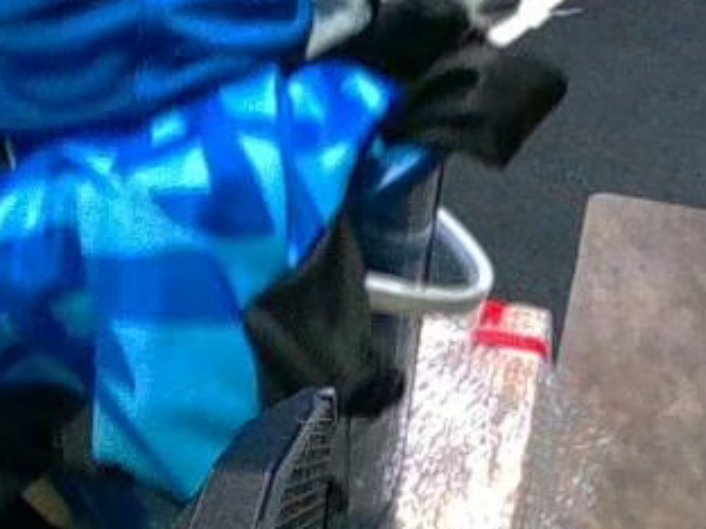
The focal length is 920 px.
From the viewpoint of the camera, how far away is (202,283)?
281 millimetres

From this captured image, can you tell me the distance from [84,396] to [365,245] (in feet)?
0.379

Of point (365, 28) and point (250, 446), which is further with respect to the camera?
point (365, 28)

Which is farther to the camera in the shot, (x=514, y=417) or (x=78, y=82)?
(x=514, y=417)

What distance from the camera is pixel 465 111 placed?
34.8 centimetres

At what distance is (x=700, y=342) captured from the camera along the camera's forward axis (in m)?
1.022

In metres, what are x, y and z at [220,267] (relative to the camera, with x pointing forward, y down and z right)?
(0.284, 0.002, -0.039)

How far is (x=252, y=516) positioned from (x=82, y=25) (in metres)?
0.267

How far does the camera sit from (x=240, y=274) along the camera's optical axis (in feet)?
0.941

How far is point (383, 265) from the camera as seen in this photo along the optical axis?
375 mm

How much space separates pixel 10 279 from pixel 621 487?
2.346 feet

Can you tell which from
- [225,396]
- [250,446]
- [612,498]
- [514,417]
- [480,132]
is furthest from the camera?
[612,498]

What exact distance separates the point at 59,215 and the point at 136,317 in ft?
0.134

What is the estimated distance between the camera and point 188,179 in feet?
0.933

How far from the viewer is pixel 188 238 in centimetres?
28.0

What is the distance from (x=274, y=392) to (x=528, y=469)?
39.0 centimetres

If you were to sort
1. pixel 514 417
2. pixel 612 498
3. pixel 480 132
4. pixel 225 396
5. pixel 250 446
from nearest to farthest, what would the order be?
1. pixel 250 446
2. pixel 225 396
3. pixel 480 132
4. pixel 514 417
5. pixel 612 498

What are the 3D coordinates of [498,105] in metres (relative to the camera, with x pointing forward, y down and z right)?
(0.352, -0.060, 0.056)

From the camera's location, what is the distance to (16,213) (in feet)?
0.979

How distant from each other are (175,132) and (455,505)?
381mm

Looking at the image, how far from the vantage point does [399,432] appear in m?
0.603

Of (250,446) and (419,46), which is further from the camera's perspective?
(419,46)

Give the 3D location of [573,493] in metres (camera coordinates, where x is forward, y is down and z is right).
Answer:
(0.679, 0.175, 0.167)
